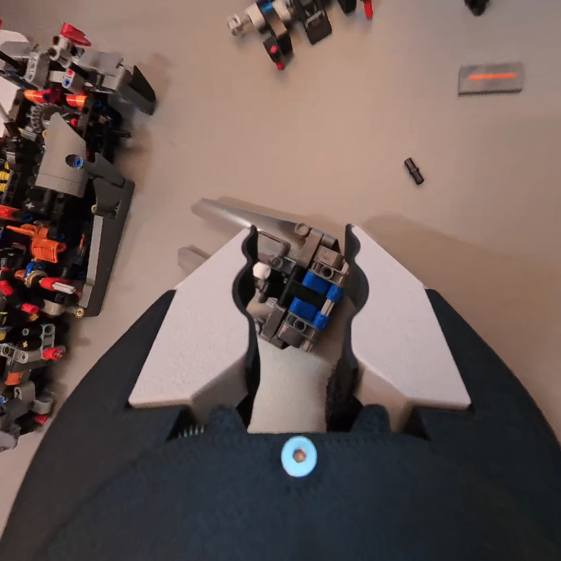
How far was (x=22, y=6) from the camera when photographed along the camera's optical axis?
258 millimetres

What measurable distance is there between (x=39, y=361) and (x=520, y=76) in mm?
353

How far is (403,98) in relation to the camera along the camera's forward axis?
16.2 cm

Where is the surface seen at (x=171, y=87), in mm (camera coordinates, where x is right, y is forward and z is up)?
(-81, 211, 147)

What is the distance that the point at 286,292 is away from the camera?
0.160m

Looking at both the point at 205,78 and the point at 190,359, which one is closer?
the point at 190,359

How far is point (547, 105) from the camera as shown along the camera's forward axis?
0.459 feet

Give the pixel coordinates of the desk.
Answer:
[329, 138]

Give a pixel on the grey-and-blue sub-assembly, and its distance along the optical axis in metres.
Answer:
(307, 289), 0.159 metres

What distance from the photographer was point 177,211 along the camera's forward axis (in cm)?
20.6

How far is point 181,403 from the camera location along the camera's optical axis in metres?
0.066

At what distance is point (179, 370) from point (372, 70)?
0.201 metres

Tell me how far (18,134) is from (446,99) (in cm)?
27.4

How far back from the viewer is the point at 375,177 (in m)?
0.167

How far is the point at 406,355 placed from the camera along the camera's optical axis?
0.071 m

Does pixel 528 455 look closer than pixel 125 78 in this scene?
Yes

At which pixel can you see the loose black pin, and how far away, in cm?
[414,171], 15.5 cm

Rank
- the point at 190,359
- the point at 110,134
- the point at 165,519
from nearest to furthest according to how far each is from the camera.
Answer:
1. the point at 165,519
2. the point at 190,359
3. the point at 110,134

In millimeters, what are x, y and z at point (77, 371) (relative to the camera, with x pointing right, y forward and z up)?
(-145, 225, -64)

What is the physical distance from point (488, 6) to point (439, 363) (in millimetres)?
217

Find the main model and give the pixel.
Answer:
(34, 212)
